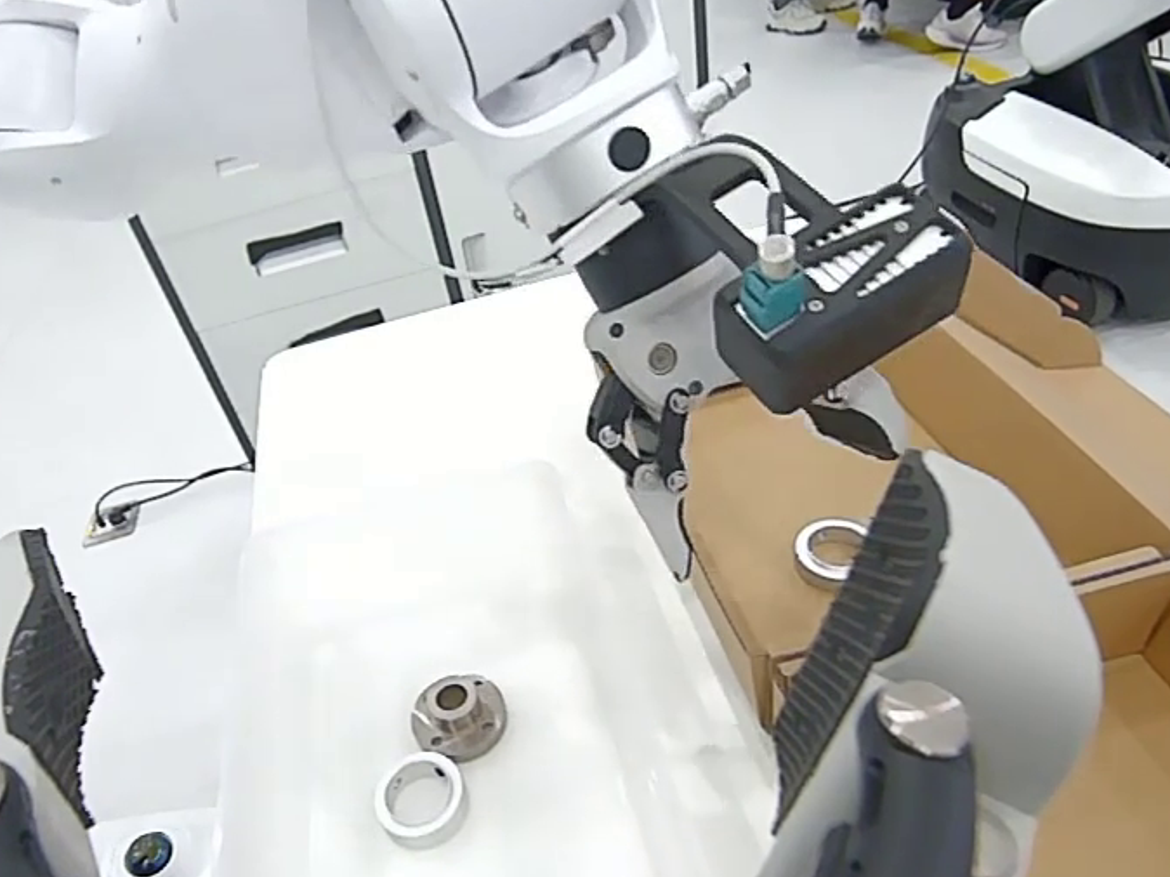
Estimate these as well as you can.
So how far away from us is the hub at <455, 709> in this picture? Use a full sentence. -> The camera sees the hub at <455, 709> at a depth of 49 centimetres.
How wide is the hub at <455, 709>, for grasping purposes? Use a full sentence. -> The hub at <455, 709> has a width of 5 centimetres.
